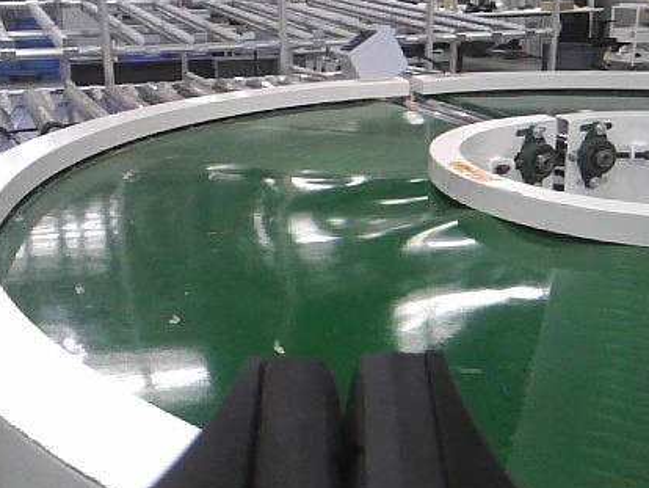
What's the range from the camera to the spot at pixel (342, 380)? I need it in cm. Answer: 52.2 cm
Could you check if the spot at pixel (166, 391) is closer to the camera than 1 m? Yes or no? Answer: yes
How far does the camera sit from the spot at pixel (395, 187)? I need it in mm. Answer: 966 mm
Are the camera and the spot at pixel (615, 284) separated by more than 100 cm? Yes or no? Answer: no
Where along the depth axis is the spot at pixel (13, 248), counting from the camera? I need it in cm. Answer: 76.9 cm
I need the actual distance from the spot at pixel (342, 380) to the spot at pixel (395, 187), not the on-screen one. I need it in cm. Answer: 47.9 cm
